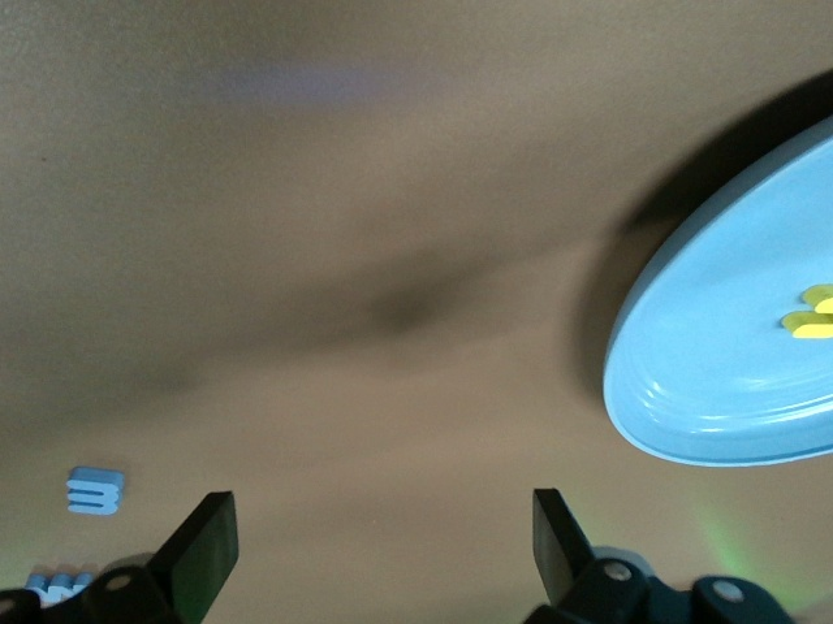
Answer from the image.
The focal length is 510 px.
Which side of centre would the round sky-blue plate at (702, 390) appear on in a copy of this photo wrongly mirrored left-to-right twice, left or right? right
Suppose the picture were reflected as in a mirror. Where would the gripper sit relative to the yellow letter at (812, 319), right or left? right
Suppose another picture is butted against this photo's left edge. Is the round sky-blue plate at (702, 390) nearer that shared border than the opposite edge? no
